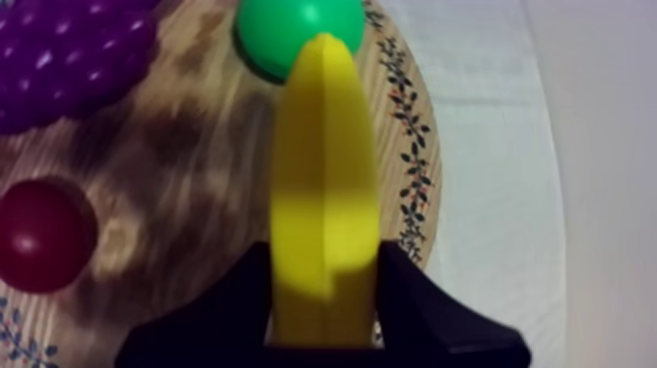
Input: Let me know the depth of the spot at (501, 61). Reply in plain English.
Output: The image puts the spot at (501, 61) at a depth of 316mm.
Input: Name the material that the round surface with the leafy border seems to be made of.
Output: It seems to be made of wood, or something with a wood-grain look.
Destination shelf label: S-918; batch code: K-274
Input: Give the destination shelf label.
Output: S-918
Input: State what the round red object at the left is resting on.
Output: The round red object is resting on a round board with a leafy patterned border.
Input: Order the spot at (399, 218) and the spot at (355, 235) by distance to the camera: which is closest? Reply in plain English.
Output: Between the spot at (399, 218) and the spot at (355, 235), the one that comes first in depth is the spot at (355, 235).
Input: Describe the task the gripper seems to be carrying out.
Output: The gripper seems to be picking up or placing a yellow banana-shaped object.
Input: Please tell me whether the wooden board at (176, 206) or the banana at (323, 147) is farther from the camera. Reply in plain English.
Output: Comparing the banana at (323, 147) and the wooden board at (176, 206), the more distant object is the wooden board.
